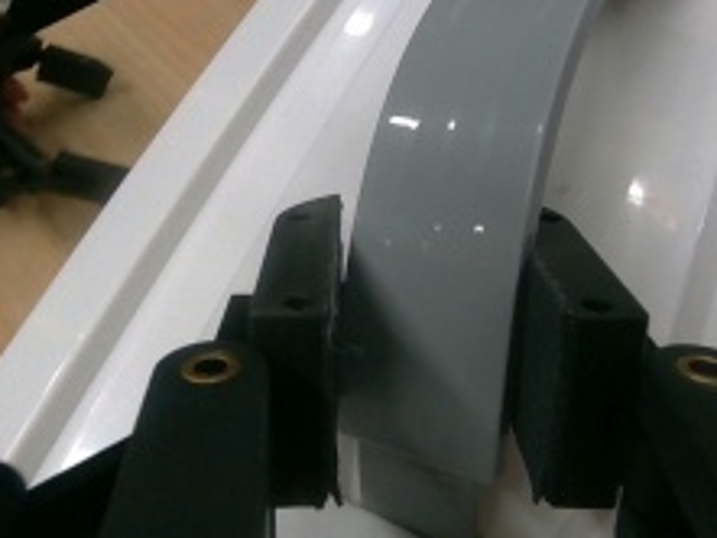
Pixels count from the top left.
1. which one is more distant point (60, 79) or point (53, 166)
point (60, 79)
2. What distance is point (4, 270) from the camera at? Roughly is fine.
0.36m
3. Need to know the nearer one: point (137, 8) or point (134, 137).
point (134, 137)
